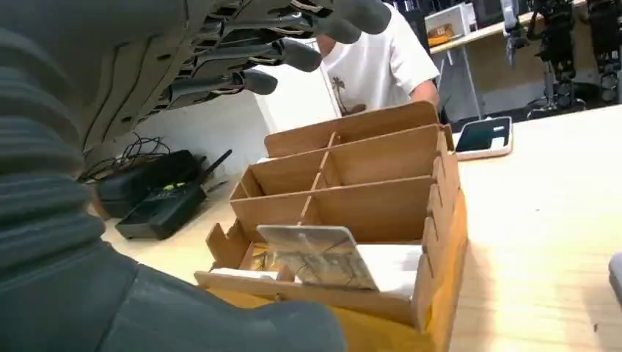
the spot at pixel (x=384, y=287) range from camera: 19.3 cm
camera-to-spot at pixel (x=301, y=234) distance: 16.5 cm
depth of the spot at pixel (x=393, y=37): 89.9 cm
depth reading for the spot at pixel (x=420, y=214): 24.2 cm
the spot at pixel (x=100, y=152) behind the spot at pixel (x=389, y=292) (depth): 73.5 cm
real distance the spot at pixel (x=100, y=152) to the spot at pixel (x=384, y=287): 100.5 cm
